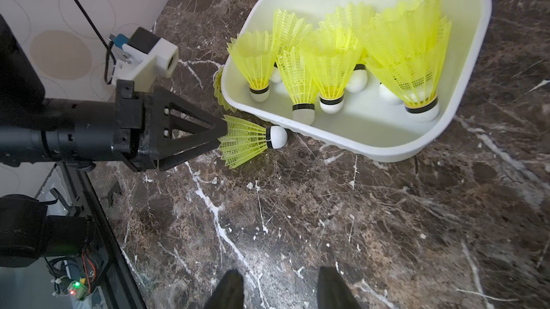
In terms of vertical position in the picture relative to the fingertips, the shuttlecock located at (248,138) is further up.
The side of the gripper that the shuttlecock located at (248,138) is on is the left.
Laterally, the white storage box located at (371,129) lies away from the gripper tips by 9.6 centimetres to the right.
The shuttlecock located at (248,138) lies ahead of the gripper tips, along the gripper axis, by 19.6 centimetres.
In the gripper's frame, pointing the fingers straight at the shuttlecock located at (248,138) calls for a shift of 4.1 centimetres to the left and 2.9 centimetres down.
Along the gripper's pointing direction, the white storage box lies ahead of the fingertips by 16.7 centimetres.
